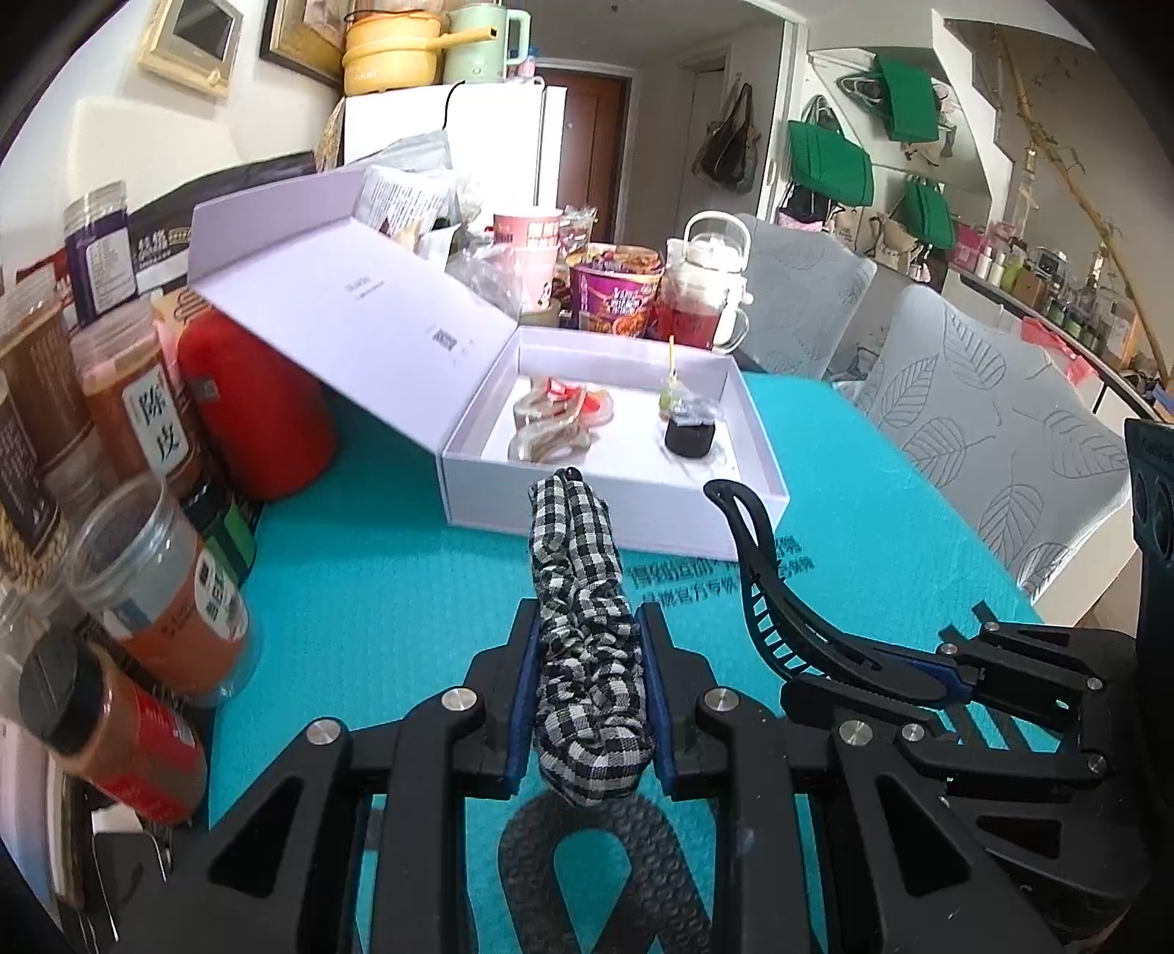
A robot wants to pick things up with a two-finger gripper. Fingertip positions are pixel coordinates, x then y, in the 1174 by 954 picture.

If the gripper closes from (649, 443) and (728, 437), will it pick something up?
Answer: No

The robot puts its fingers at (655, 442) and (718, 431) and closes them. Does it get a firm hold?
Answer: Yes

